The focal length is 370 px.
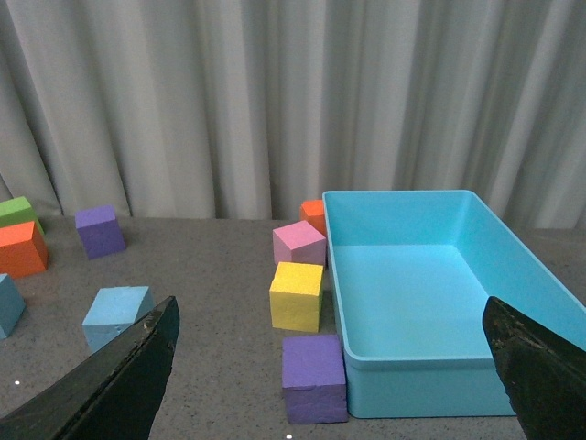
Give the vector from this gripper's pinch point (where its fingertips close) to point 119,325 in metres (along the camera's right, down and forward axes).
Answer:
(-0.199, 0.089, 0.298)

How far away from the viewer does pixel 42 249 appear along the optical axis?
0.591 metres

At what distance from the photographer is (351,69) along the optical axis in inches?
24.73

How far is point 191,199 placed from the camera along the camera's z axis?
707 mm

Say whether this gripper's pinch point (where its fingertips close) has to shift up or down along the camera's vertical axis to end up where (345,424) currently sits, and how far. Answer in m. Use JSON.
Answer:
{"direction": "down", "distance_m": 0.174}

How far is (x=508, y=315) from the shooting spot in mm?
89

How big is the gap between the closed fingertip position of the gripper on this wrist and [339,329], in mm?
289

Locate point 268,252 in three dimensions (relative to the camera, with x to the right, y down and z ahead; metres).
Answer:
(-0.042, 0.047, 0.619)

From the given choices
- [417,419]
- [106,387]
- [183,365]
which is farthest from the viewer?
[183,365]

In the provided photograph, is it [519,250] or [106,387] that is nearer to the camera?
[106,387]

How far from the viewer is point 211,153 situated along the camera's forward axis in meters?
0.684

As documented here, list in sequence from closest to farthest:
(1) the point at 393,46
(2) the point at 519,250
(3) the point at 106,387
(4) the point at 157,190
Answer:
1. (3) the point at 106,387
2. (2) the point at 519,250
3. (1) the point at 393,46
4. (4) the point at 157,190

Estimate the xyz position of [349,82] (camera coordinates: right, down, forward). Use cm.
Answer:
(9.8, -25.0, 63.9)

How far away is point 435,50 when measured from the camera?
0.602m

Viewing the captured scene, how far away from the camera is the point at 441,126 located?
661mm

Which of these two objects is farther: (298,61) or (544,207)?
(544,207)

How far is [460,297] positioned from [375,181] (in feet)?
0.888

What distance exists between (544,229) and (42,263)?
87.8 cm

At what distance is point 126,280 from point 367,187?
456 millimetres

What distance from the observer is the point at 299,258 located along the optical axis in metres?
0.526

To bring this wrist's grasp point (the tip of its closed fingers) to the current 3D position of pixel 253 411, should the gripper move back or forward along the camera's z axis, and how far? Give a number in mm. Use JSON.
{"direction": "forward", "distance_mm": 269}

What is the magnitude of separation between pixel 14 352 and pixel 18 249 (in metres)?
0.178

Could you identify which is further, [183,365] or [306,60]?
[306,60]

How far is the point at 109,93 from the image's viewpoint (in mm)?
633

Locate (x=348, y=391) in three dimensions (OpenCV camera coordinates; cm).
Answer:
(5.2, 16.0, 34.7)

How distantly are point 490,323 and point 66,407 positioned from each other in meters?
0.098

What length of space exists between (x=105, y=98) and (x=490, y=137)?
694mm
